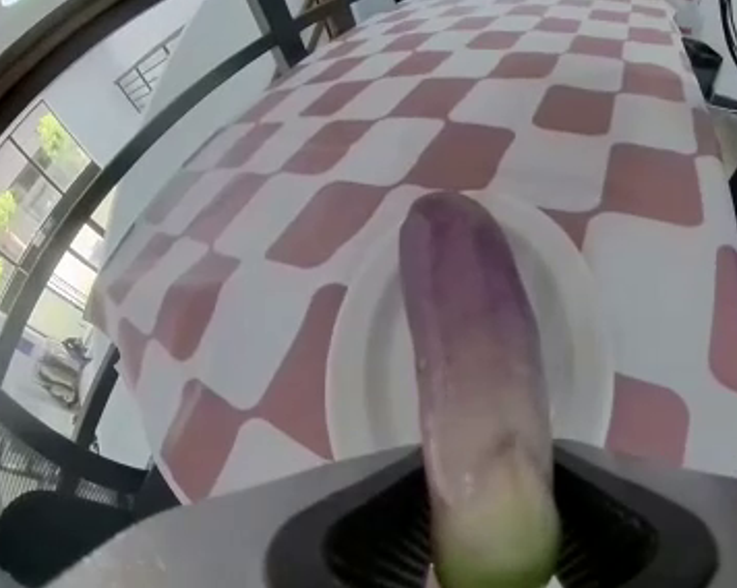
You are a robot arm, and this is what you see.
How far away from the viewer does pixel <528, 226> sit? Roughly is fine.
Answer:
It's roughly 150 mm from the lens.
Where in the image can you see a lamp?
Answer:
This image doesn't seem to have a lamp in it.
